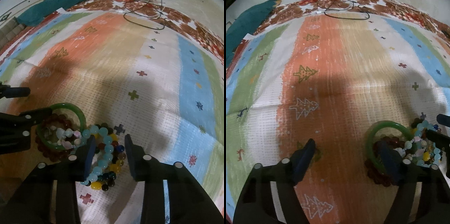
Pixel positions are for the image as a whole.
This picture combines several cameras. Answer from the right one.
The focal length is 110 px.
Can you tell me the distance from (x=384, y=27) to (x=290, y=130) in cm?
39.4

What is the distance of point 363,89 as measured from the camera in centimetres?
15.4

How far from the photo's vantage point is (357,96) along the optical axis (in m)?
0.151

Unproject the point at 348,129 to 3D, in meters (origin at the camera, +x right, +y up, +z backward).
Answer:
(0.014, -0.023, -0.134)

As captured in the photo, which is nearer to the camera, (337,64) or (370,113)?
(370,113)

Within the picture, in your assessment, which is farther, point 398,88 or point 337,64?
point 337,64

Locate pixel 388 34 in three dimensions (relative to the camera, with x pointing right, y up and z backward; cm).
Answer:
(14.2, 23.0, -22.5)

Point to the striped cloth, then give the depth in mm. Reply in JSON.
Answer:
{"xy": [344, 82], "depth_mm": 159}

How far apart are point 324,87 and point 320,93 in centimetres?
1.1

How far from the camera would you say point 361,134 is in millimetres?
131

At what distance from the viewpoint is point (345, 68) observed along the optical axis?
0.171 m

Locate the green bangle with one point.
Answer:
[370, 143]

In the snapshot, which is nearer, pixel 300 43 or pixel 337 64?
pixel 337 64

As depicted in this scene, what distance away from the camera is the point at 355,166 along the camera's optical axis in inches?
4.56

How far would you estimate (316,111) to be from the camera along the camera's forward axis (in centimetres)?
14.4

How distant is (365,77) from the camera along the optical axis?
0.531ft

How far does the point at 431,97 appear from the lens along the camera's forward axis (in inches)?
5.64

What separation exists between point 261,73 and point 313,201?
254mm

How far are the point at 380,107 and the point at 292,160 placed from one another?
129 millimetres
